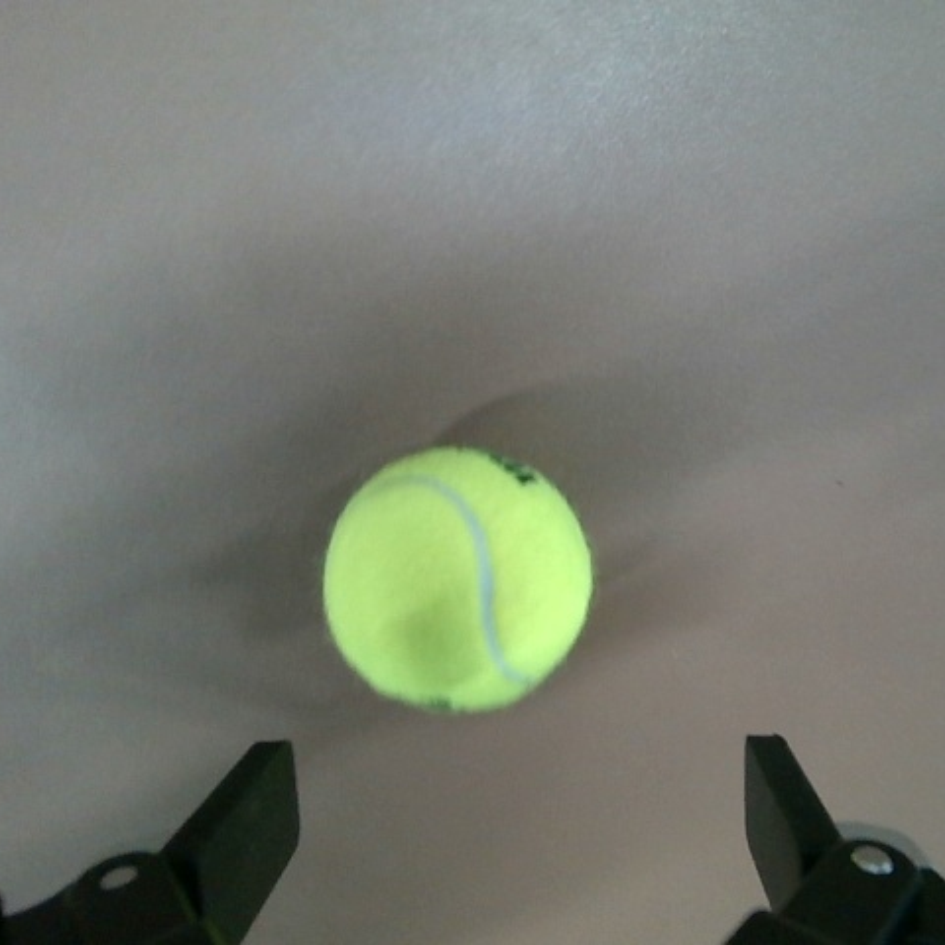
Question: how far is the ball at <457, 575> off the gripper centerline, left or right? Give it in centimeters. Positive means right.
Answer: -1.6

Question: How far ahead of the fingertips is the ball at <457, 575>, measured along the gripper's pointing direction? Give it in centimeters.
Answer: 2.1

